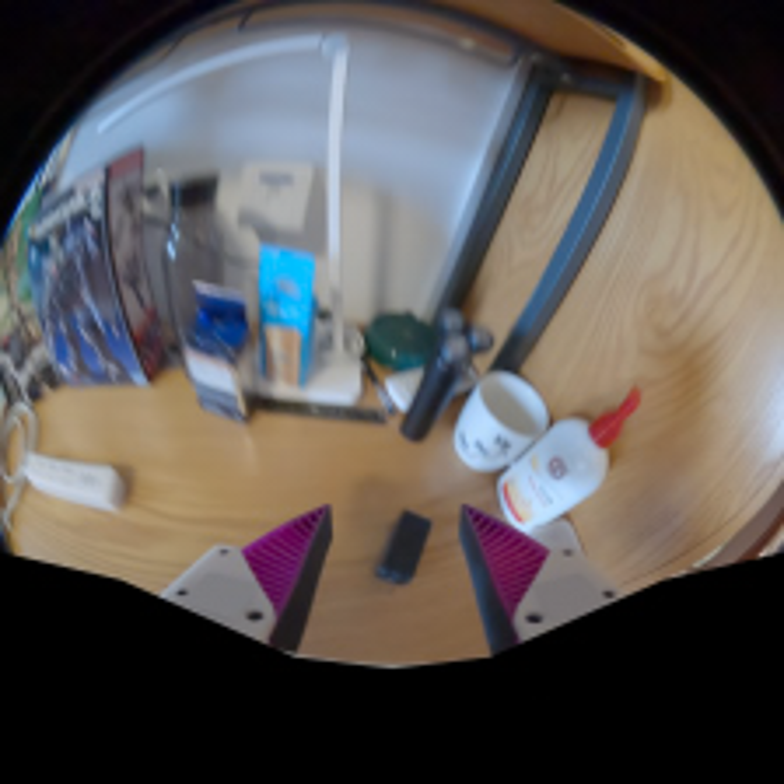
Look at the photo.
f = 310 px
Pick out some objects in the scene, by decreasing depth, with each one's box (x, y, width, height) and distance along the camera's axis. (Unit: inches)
green round container: [364, 312, 74, 59]; 17.5 in
white desk lamp: [98, 35, 262, 371]; 15.0 in
white mug: [455, 371, 95, 101]; 13.3 in
black mini tripod: [399, 308, 95, 133]; 10.2 in
white glue bottle: [497, 388, 143, 144]; 9.8 in
small black box: [374, 511, 56, 73]; 9.1 in

